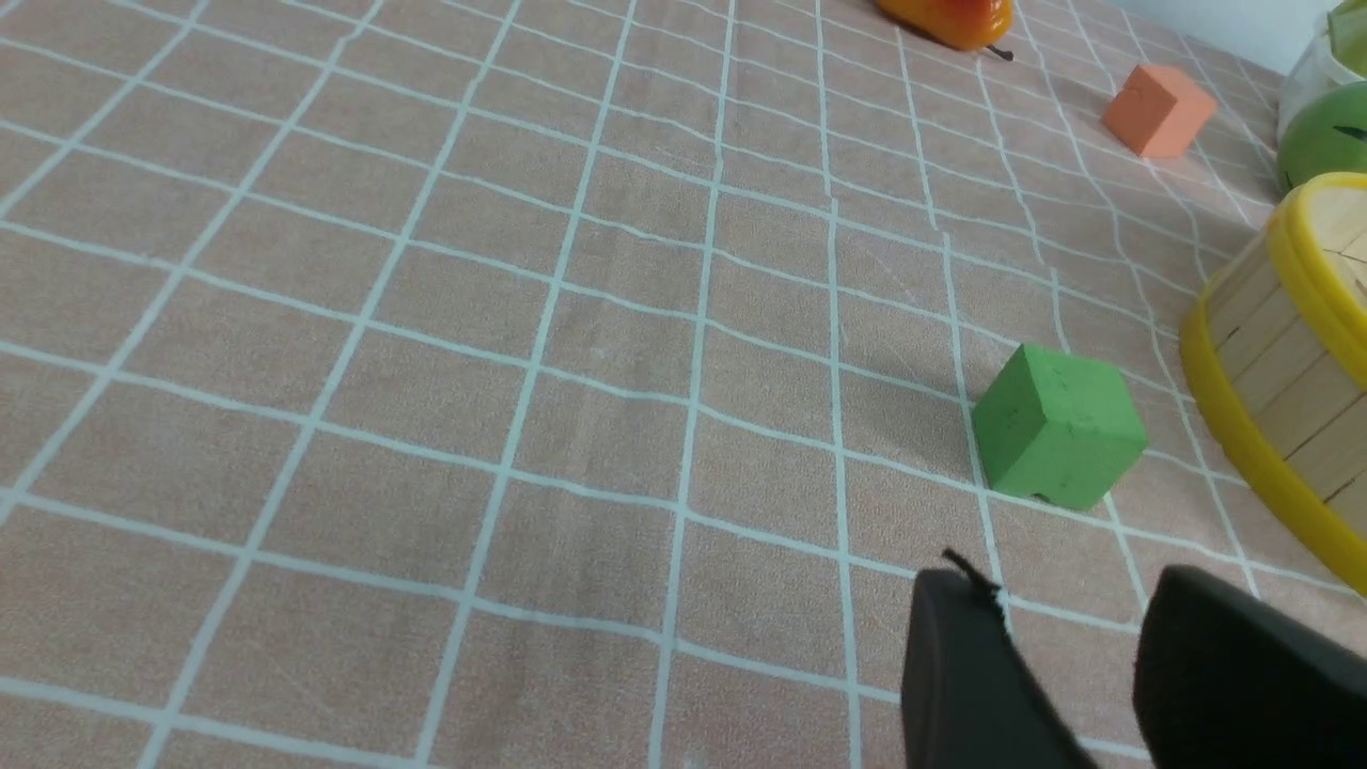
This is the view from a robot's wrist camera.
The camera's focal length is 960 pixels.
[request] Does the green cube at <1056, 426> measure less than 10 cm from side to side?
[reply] Yes.
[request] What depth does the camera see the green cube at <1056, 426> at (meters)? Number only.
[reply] 0.275
